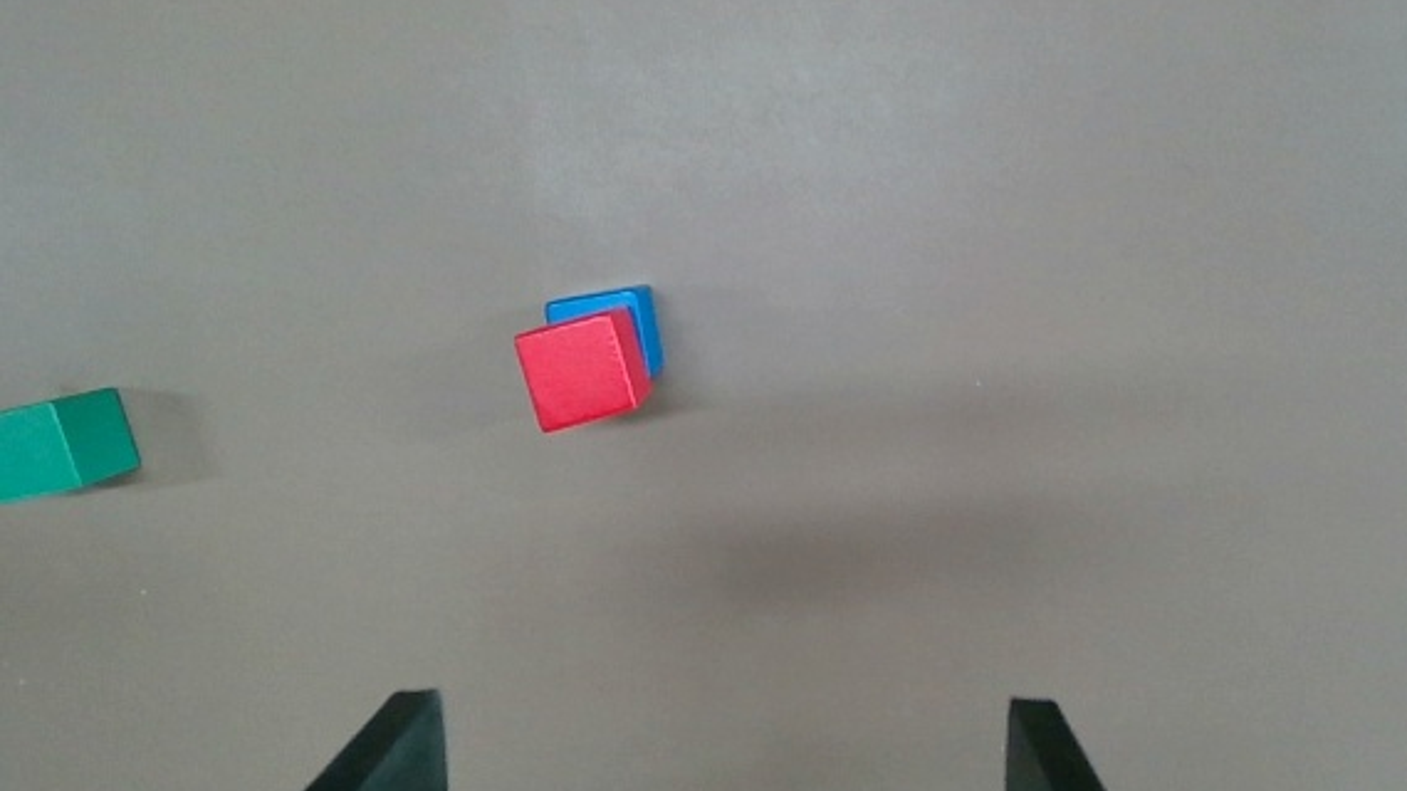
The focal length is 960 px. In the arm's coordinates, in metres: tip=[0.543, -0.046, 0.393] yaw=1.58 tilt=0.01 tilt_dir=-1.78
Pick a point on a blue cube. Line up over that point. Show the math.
Blue cube: pixel (624, 297)
Going straight down, the gripper lands at: (781, 395)
Offset right in the picture ~ -0.081 m
Offset up in the picture ~ 0.060 m
Picture right, in the arm's axes = (cos(yaw), sin(yaw)) = (cos(1.58), sin(1.58)) = (-0.009, 1.000)
Picture up, in the arm's axes = (-sin(yaw), cos(yaw)) = (-1.000, -0.009)
Move = offset right * picture right + offset up * picture up = -0.081 * (-0.009, 1.000) + 0.060 * (-1.000, -0.009) = (-0.059, -0.082) m
New position = tip + move = (0.543, -0.046) + (-0.059, -0.082) = (0.484, -0.128) m
Length of the move = sqrt((-0.059)**2 + (-0.082)**2) = 0.101 m
Already lined up (within 0.02 m)? 0.101 >= 0.02, so no
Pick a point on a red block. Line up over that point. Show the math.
Red block: pixel (584, 372)
Going straight down, the gripper lands at: (781, 395)
Offset right in the picture ~ -0.092 m
Offset up in the picture ~ 0.027 m
Picture right, in the arm's axes = (cos(yaw), sin(yaw)) = (cos(1.58), sin(1.58)) = (-0.009, 1.000)
Picture up, in the arm's axes = (-sin(yaw), cos(yaw)) = (-1.000, -0.009)
Move = offset right * picture right + offset up * picture up = -0.092 * (-0.009, 1.000) + 0.027 * (-1.000, -0.009) = (-0.026, -0.092) m
New position = tip + move = (0.543, -0.046) + (-0.026, -0.092) = (0.517, -0.138) m
Length of the move = sqrt((-0.026)**2 + (-0.092)**2) = 0.096 m
Already lined up (within 0.02 m)? 0.096 >= 0.02, so no
